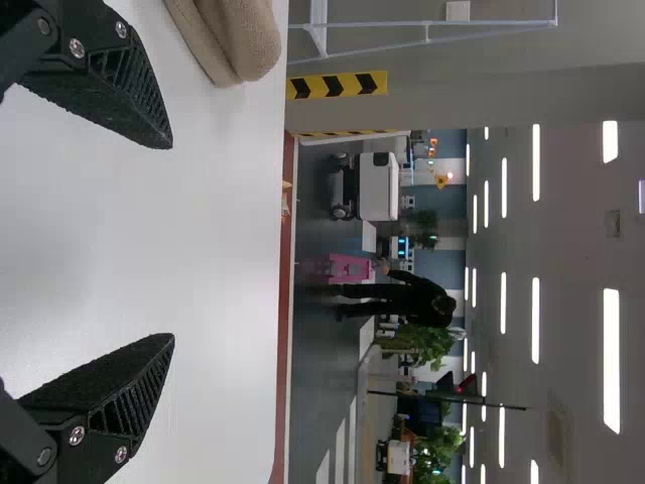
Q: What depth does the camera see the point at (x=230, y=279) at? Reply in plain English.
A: It's 1.4 ft away.
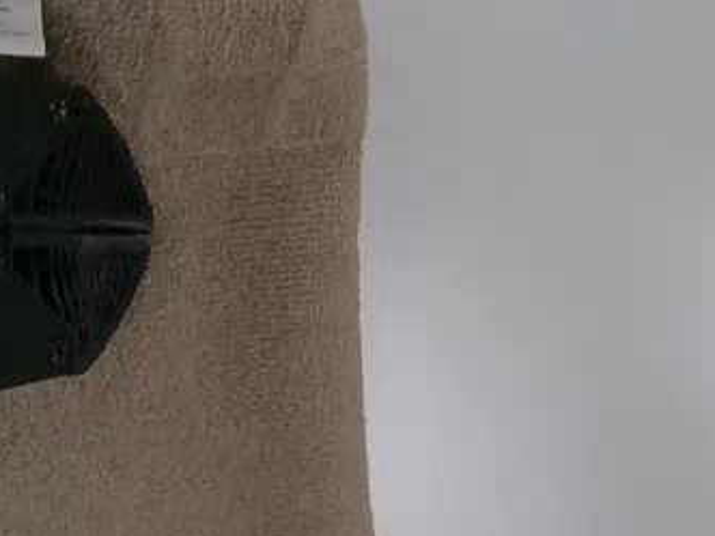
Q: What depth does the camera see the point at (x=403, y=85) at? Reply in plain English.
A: It's 0.8 ft away.
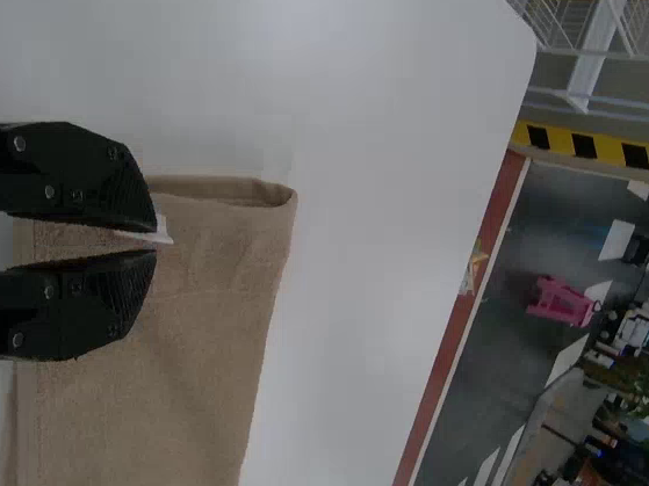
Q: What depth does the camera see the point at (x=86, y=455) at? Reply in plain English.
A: It's 0.9 ft away.
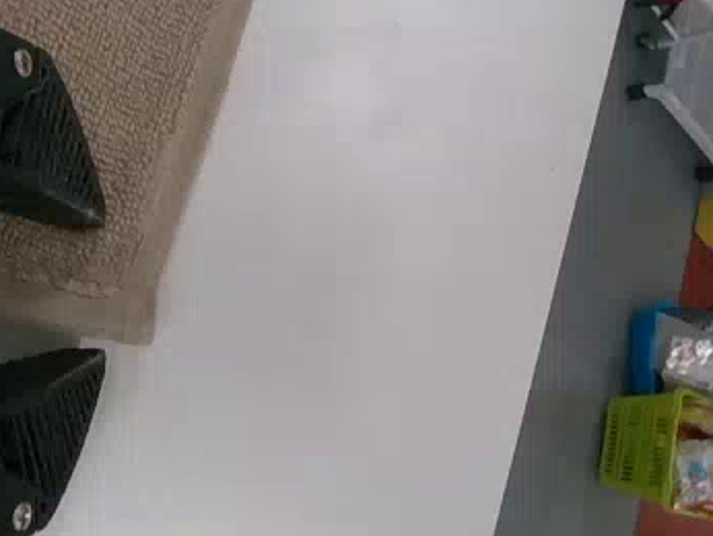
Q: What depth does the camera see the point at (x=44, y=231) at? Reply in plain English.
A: It's 0.7 ft away.
